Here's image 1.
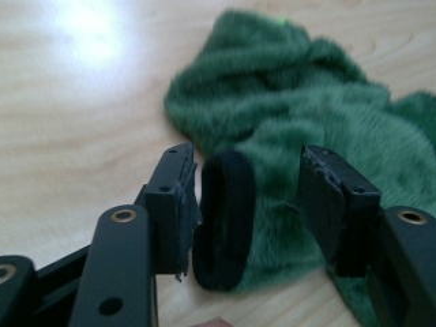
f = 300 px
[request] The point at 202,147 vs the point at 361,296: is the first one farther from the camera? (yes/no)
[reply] Yes
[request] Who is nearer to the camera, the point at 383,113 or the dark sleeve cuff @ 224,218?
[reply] The dark sleeve cuff @ 224,218, by the look of it.
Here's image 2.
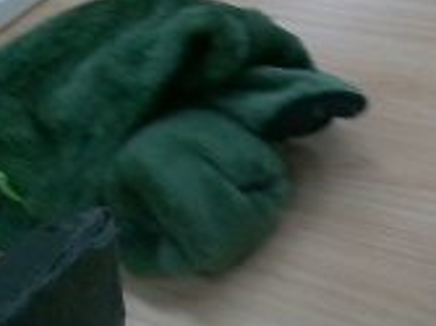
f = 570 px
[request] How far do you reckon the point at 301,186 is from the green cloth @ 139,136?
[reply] I get 7.9cm.
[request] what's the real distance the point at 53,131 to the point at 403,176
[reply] They're about 14.8cm apart.
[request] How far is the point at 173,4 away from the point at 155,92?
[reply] Around 4.5cm.
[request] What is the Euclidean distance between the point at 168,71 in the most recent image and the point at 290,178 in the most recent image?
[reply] I get 8.0cm.
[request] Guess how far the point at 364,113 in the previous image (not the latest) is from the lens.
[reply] The point at 364,113 in the previous image (not the latest) sits about 14.8cm away.
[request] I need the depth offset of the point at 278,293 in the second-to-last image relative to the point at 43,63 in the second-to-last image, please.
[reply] My estimate is -3.1cm.
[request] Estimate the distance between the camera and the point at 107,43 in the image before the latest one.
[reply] About 17.5cm from the camera.
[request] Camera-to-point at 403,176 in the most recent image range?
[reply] Maybe 24.9cm.
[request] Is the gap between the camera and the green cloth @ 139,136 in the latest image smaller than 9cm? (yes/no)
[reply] No
